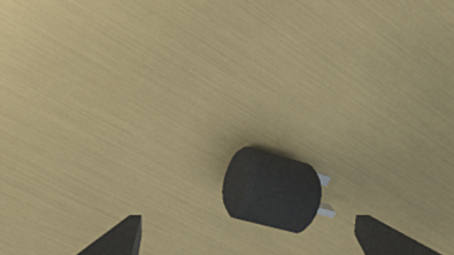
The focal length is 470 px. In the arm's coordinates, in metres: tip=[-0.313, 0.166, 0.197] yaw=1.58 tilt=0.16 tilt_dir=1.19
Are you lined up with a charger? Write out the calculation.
Charger: at (274, 191)
Spot straight below the gripper: (179, 66)
Offset right in the picture ≈ 0.044 m
Offset up in the picture ≈ -0.057 m
Picture right, in the arm's axes = (cos(yaw), sin(yaw)) = (cos(1.58), sin(1.58)) = (-0.009, 1.000)
Picture up, in the arm's axes = (-sin(yaw), cos(yaw)) = (-1.000, -0.009)
Move = offset right · picture right + offset up · picture up = 0.044 · (-0.009, 1.000) + (-0.057) · (-1.000, -0.009) = (0.057, 0.045) m
Goal = tip + move = (-0.313, 0.166) + (0.057, 0.045) = (-0.256, 0.211) m
Length of the move = √(0.057² + 0.045²) = 0.073 m
Lined up (within 0.02 m)? 0.073 ≥ 0.02, so no
